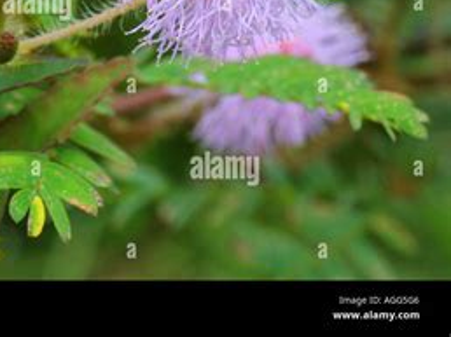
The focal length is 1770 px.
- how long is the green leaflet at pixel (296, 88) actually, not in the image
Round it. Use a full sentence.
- Measured along its longest side, the green leaflet at pixel (296, 88) is about 3 centimetres.
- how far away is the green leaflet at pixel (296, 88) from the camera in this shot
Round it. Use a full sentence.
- The z-distance from the camera to the green leaflet at pixel (296, 88) is 17 centimetres.
